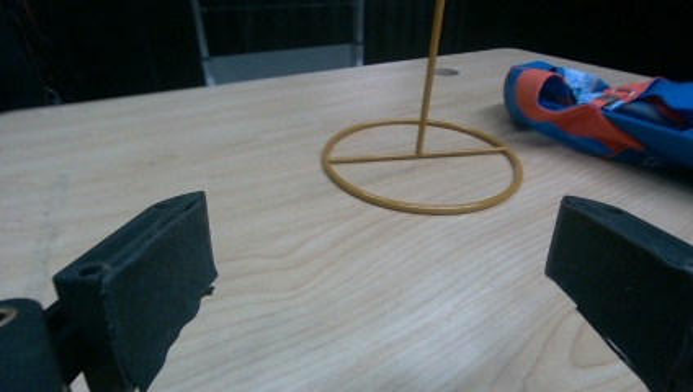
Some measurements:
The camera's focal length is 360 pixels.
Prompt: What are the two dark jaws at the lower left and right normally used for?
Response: Gripping and holding objects

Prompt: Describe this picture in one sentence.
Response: A gold-coloured stand with a round wire base and an upright rod sits on a light wooden table between two dark gripper fingers, with a blue and orange fabric item at the right.

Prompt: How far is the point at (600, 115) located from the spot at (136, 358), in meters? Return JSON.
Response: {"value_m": 0.336}

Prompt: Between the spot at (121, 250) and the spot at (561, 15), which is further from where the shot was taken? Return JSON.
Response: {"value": "spot at (561, 15)"}

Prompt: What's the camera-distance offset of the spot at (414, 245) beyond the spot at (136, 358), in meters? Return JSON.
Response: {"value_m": 0.144}

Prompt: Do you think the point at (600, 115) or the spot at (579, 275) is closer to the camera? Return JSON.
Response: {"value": "spot at (579, 275)"}

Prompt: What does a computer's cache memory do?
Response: It keeps frequently used data close at hand so the processor can reach it faster.

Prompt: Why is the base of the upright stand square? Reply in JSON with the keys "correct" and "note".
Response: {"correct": false, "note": "The base of the stand is not square; it is a round hoop with a bar across it."}

